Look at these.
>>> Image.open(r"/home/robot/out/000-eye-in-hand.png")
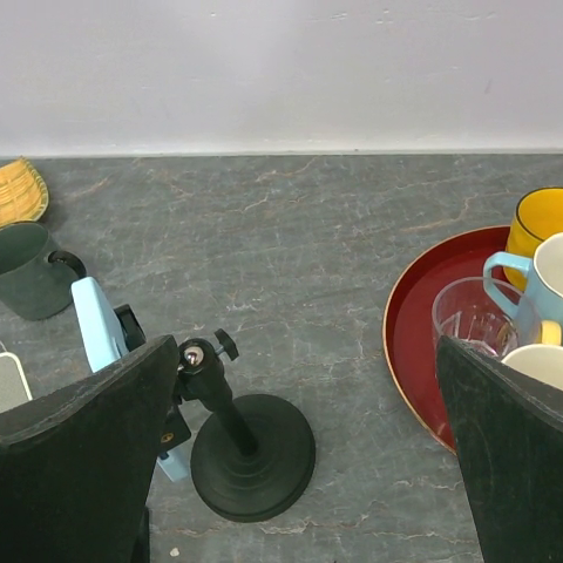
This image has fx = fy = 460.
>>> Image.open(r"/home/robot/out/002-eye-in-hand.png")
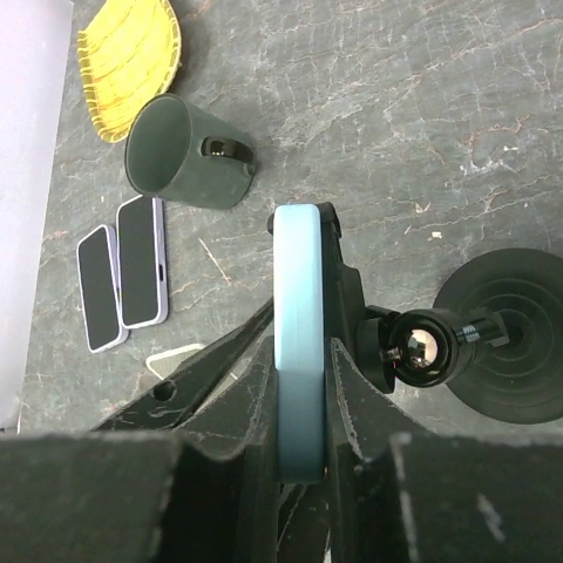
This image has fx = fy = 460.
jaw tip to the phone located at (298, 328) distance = 3.8 centimetres
